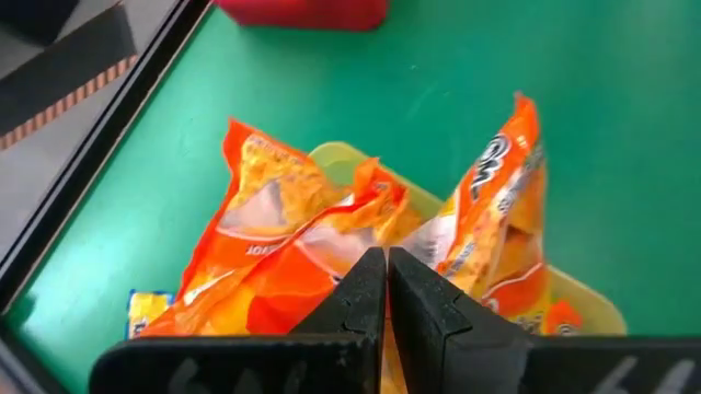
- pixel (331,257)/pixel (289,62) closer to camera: pixel (331,257)
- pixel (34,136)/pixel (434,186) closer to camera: pixel (434,186)
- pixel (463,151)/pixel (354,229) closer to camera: pixel (354,229)
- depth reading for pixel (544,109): 26.1 cm
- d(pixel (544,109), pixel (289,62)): 22.6 cm
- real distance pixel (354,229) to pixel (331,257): 1.5 cm
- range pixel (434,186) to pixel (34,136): 204.5 cm
